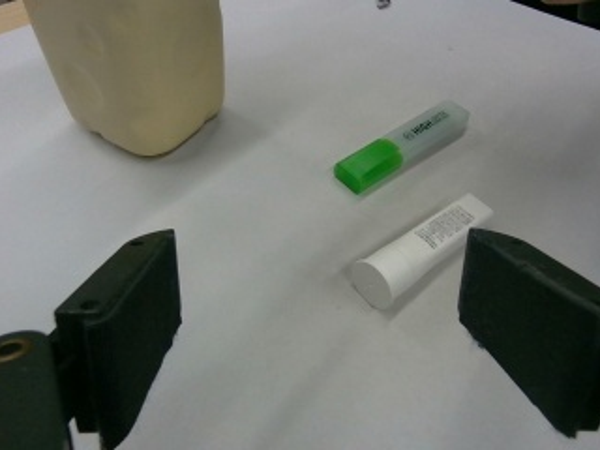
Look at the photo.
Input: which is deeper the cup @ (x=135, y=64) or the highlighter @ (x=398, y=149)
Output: The highlighter
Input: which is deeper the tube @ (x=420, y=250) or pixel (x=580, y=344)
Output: The tube @ (x=420, y=250)
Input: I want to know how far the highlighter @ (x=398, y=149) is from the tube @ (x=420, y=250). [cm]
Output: Around 8.8 centimeters
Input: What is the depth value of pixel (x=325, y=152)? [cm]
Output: Around 28.7 centimeters
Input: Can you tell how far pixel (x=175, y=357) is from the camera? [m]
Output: Around 0.188 meters
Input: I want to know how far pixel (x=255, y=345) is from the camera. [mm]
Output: Around 196 millimeters
